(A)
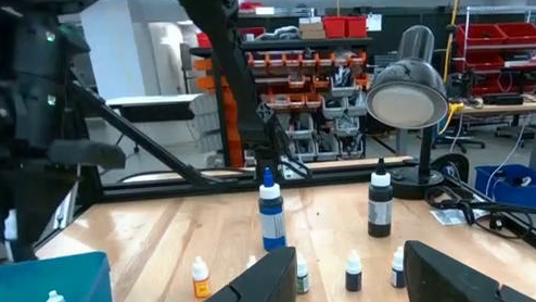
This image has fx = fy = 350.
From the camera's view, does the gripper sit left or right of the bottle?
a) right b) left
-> b)
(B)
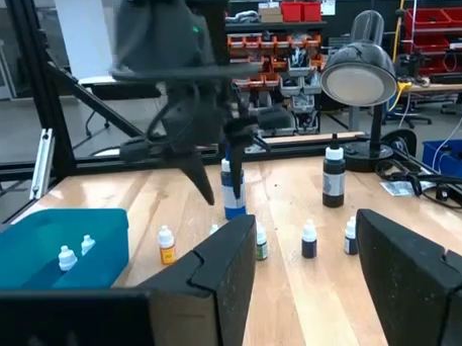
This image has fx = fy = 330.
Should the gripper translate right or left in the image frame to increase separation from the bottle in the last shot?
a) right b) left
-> b)
